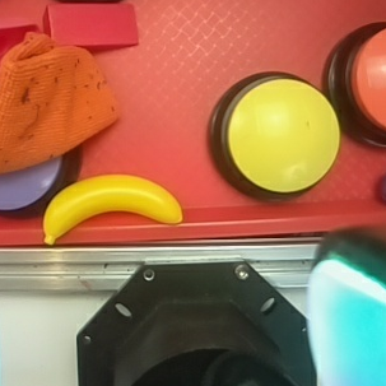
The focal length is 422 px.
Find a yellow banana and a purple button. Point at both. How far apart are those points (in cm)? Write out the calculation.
Yellow banana: pixel (113, 202), depth: about 27.4 cm
Purple button: pixel (13, 189), depth: about 26.2 cm
Offset in the image plane: about 6.2 cm
Depth offset = 27.4 - 26.2 = 1.2 cm
Total distance = sqrt(offset in the image plane^2 + depth offset^2) = sqrt(6.2^2 + 1.2^2) = 6.3 cm
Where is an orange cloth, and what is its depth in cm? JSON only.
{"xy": [32, 106], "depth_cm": 21.9}
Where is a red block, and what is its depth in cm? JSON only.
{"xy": [90, 25], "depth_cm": 28.4}
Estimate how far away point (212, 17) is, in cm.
29.6
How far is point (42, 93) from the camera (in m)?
0.223
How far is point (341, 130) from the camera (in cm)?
29.4
